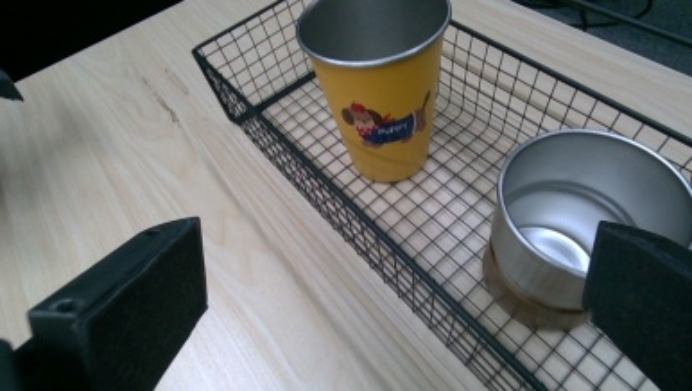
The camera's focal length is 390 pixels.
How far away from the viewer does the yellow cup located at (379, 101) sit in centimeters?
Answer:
21.4 centimeters
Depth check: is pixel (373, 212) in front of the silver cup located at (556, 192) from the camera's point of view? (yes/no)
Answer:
no
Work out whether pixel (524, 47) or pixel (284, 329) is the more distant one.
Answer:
pixel (524, 47)
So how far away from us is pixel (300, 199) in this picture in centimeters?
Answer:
29.3 centimeters
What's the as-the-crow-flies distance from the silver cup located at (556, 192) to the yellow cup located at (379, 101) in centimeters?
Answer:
11.1 centimeters
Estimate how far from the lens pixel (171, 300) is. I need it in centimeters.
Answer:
7.4 centimeters
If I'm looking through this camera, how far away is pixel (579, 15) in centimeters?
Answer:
139.8 centimeters
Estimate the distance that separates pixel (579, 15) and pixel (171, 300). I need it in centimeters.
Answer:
173.0 centimeters
